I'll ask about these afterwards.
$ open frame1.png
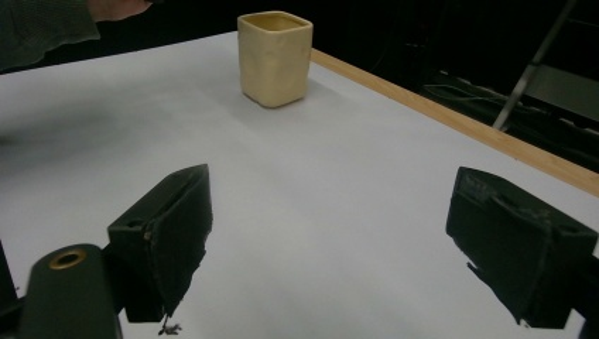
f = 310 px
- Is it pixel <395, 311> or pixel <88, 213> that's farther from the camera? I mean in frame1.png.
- Pixel <88, 213> lies farther out.
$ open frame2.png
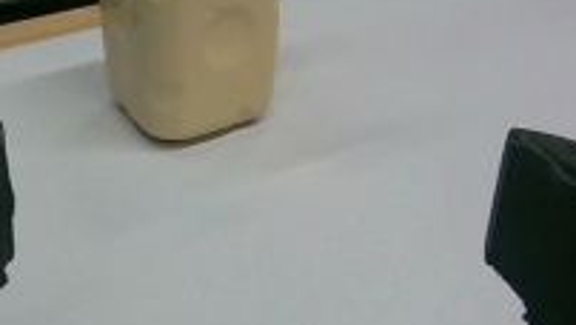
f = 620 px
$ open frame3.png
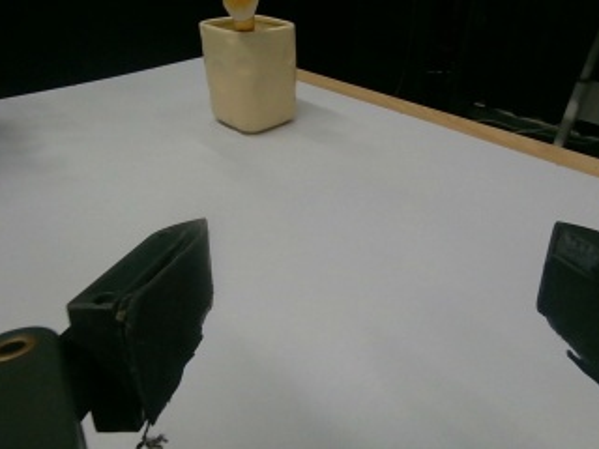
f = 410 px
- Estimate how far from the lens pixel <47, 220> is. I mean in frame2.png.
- About 0.29 m.
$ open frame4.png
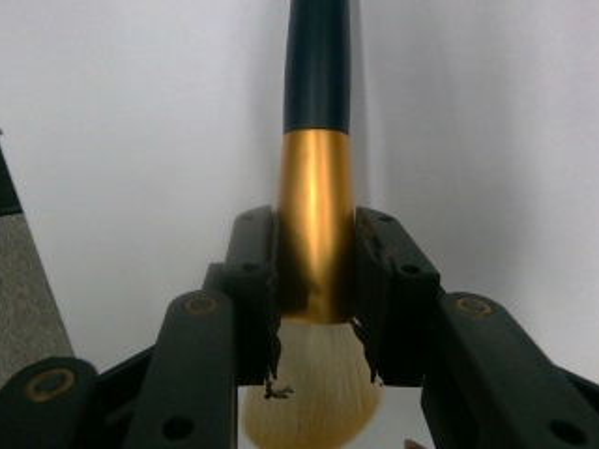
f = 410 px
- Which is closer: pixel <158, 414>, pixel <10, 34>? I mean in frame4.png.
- Pixel <158, 414> is the nearer one.
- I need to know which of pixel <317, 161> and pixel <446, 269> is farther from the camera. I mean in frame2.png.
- My answer is pixel <317, 161>.
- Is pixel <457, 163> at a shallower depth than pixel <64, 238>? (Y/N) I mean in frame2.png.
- N
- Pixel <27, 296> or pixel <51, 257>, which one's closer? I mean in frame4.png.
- It looks like pixel <51, 257> is nearer.
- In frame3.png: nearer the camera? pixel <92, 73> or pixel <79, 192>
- Pixel <79, 192> is closer.
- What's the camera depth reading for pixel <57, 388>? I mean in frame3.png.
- About 0.06 m.
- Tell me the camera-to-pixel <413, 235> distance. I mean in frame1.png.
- Pixel <413, 235> sits about 0.29 m away.
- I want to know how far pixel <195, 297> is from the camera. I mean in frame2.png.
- It's 0.26 m away.
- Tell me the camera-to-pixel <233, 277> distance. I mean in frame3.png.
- It's 0.29 m away.
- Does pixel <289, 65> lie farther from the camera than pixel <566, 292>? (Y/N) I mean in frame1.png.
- Y
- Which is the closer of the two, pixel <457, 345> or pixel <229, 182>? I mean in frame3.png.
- That would be pixel <457, 345>.
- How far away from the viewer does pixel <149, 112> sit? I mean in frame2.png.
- I'd estimate 0.33 m.
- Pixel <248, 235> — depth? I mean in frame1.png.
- I'd estimate 0.28 m.
